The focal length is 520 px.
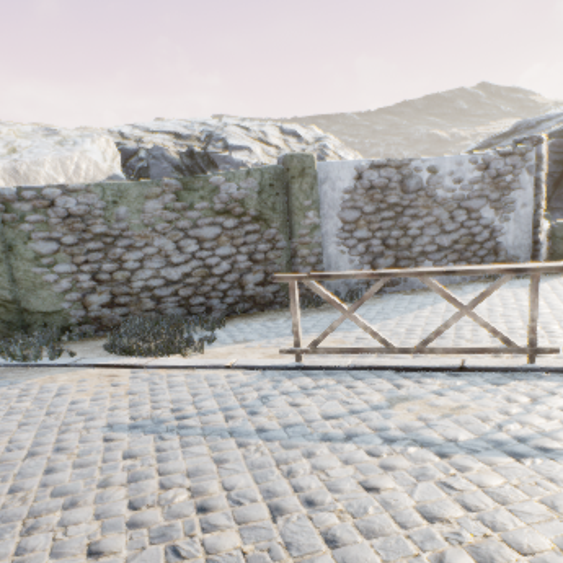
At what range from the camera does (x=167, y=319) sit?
10.9 metres

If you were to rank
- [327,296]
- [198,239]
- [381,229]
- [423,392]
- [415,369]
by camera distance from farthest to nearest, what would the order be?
[381,229] > [198,239] > [327,296] > [415,369] > [423,392]

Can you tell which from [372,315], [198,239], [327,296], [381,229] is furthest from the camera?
[381,229]

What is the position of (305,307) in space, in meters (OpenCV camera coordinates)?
(0.53, 0.63, 11.43)

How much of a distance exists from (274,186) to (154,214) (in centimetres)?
259

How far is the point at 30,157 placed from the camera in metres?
12.8

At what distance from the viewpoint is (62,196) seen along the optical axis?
1050cm

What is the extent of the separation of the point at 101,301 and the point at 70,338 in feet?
3.26

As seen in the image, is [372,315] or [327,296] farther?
[372,315]

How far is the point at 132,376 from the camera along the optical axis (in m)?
7.44

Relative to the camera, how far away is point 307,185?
11.6 meters

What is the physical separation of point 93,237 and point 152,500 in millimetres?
7801

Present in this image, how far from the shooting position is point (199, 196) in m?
11.2

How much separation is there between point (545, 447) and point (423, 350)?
2.47 m

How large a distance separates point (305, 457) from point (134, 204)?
7.85 m

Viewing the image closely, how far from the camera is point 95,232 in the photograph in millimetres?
10700

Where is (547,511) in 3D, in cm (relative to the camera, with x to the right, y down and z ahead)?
(175, 151, 323)

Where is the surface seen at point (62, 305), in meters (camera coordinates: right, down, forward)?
(-4.43, 0.55, 10.62)

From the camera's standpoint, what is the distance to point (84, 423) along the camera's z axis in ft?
18.6

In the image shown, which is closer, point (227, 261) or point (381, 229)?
point (227, 261)

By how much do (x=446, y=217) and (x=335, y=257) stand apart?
2.89 metres

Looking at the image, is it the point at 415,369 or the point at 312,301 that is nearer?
the point at 415,369

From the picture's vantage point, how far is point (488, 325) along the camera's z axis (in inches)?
245
